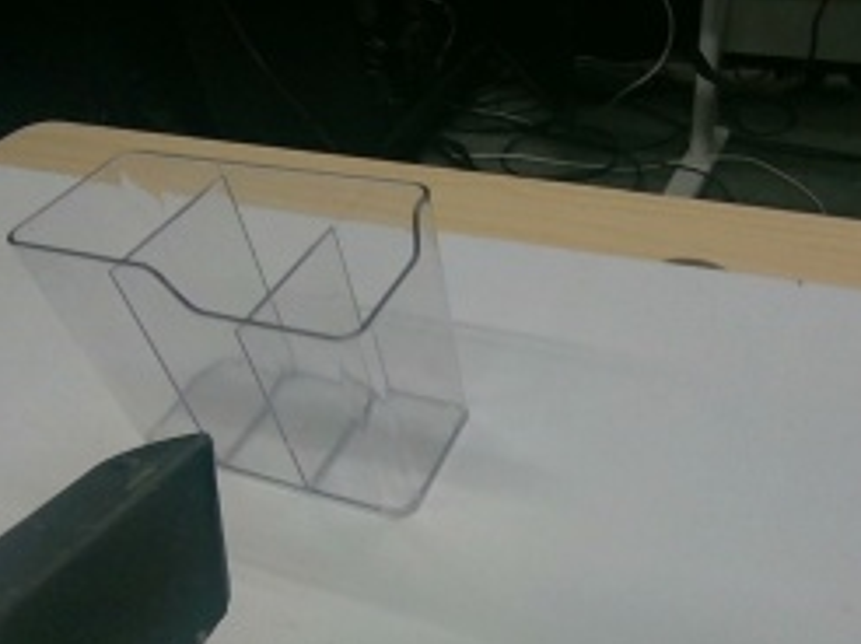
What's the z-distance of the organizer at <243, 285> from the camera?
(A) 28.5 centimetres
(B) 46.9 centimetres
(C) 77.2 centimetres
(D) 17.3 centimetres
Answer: A
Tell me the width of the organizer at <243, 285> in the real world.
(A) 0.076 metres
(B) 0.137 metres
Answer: B
